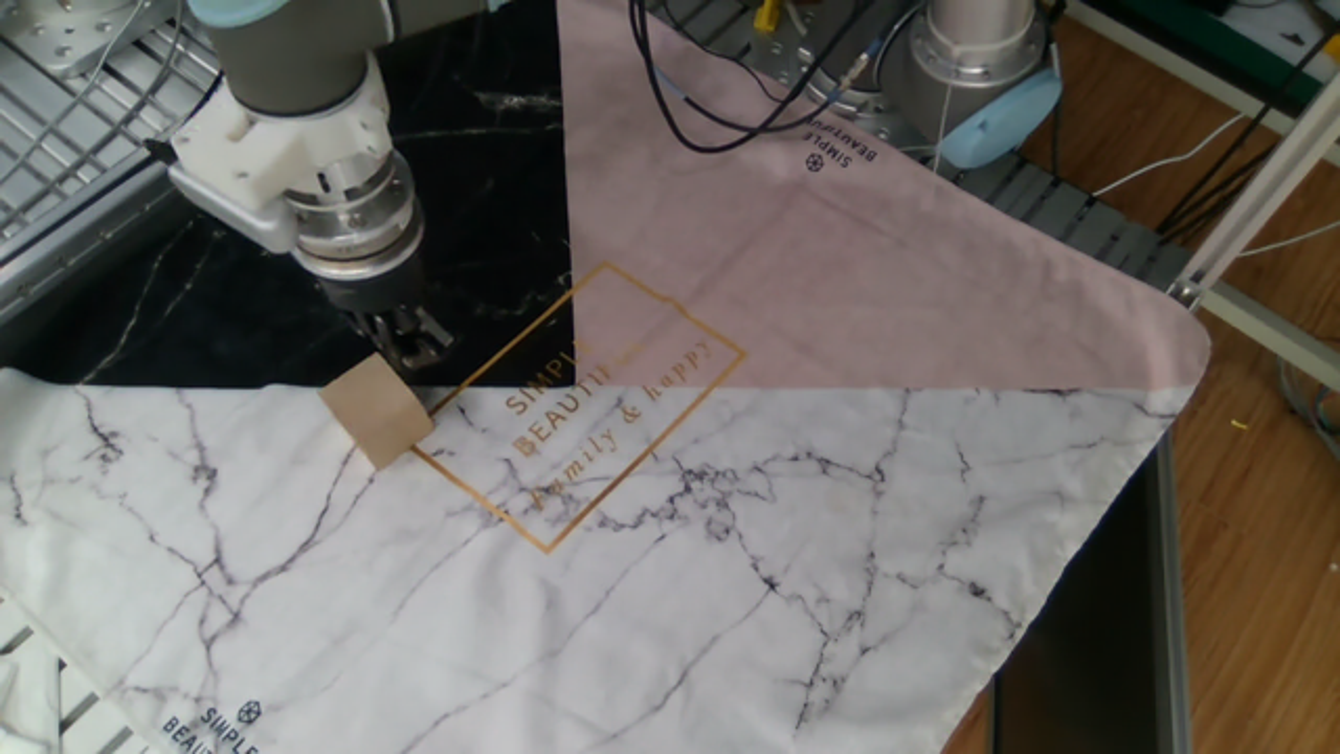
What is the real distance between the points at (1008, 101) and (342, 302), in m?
0.572
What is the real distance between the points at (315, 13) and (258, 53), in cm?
3.5
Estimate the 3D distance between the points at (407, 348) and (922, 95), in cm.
50.4
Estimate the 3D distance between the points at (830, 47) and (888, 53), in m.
0.089
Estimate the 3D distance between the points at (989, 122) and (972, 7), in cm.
11.7
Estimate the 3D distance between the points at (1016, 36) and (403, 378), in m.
0.564
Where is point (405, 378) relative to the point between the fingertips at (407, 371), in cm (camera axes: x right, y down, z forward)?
0.1, 0.5, -1.0
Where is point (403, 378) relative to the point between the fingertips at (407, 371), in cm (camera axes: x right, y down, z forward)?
0.0, 0.5, -1.3
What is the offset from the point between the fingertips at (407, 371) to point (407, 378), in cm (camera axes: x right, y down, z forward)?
0.4, 0.5, -1.3
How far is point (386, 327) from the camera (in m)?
0.699
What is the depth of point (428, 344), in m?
0.690
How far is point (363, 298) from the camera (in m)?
0.649
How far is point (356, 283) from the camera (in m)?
0.637
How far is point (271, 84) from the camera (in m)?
0.502
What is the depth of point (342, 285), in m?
0.639
